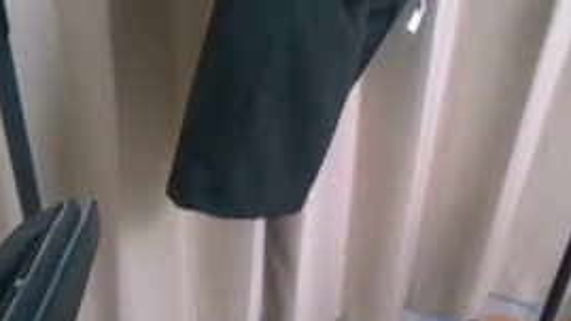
Roughly how far is the spot at <485, 309> from the spot at <504, 319> in the actual scene, in centimeters? Tell me briefly.
About 5 centimeters.

Depth of the spot at <336, 15> from the viewer, in centimeters? Tell me briefly.
Roughly 58 centimeters.

Checking: how far is the spot at <504, 319> from my camera right now, in centimeters? Tell me briefly.
Roughly 143 centimeters from the viewpoint.

Say which is nearer to the lens: the spot at <485, 217> or the spot at <506, 315>. Answer in a sentence.
That's the spot at <485, 217>.

Measure how much further back the spot at <485, 309> is relative to the spot at <387, 73>. (Unit: centimeters) Answer in a sentence.
The gap is 40 centimeters.

For the log: distance between the spot at <387, 73> and the spot at <336, 15>, in centimeters? Tell me briefly.
Around 47 centimeters, point to point.

